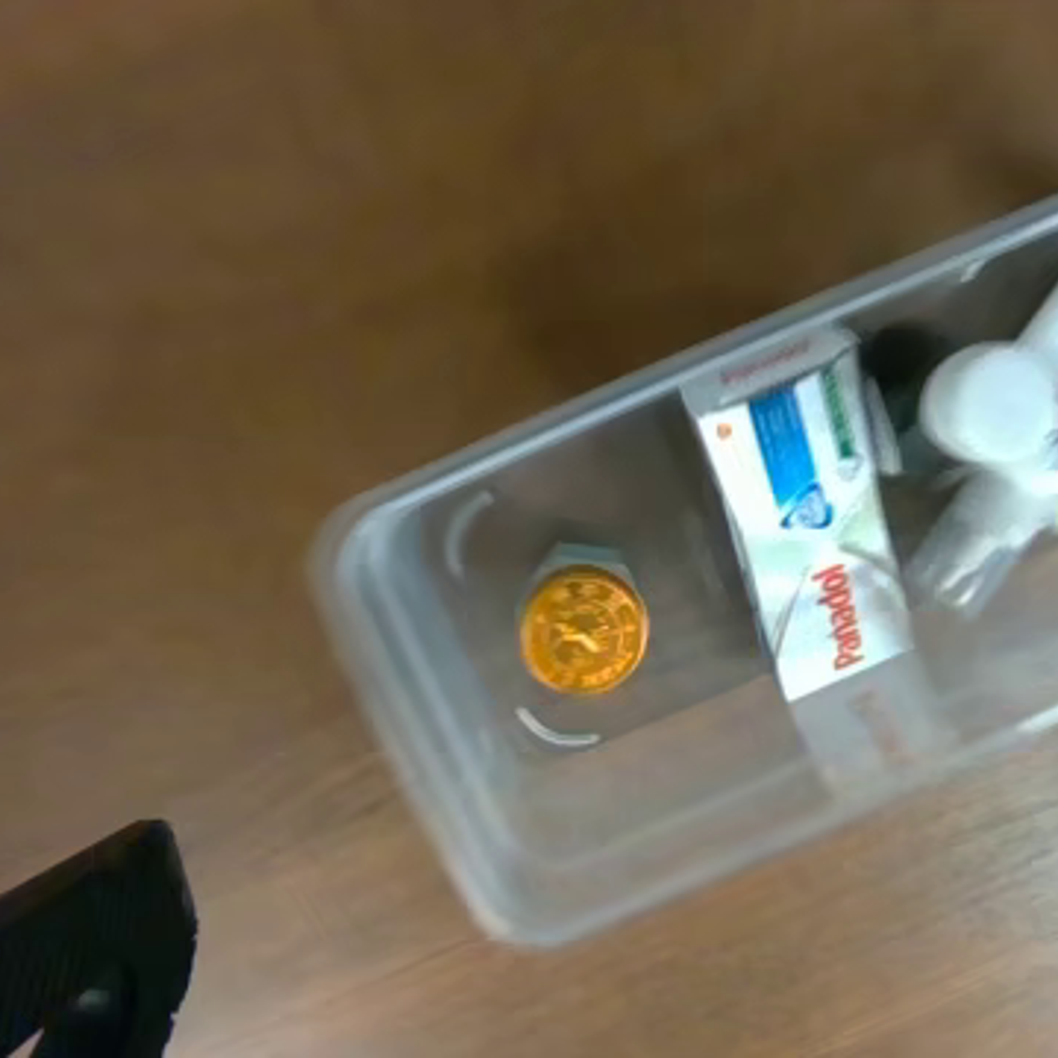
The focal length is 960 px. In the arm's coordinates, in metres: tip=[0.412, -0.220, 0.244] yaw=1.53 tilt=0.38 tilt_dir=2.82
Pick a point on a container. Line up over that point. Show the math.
Container: pixel (601, 797)
Where the gripper would land: (583, 578)
Gap right in the picture ≈ 0.009 m
Gap up in the picture ≈ -0.092 m
Picture right, in the arm's axes = (cos(yaw), sin(yaw)) = (cos(1.53), sin(1.53)) = (0.041, 0.999)
Picture up, in the arm's axes = (-sin(yaw), cos(yaw)) = (-0.999, 0.041)
Move = gap right × picture right + gap up × picture up = 0.009 × (0.041, 0.999) + (-0.092) × (-0.999, 0.041) = (0.092, 0.005) m
Target = tip + move = (0.412, -0.220) + (0.092, 0.005) = (0.504, -0.215) m
Length of the move = √(0.092² + 0.005²) = 0.092 m
Lined up to begin with (within 0.02 m)? 0.092 ≥ 0.02, so no
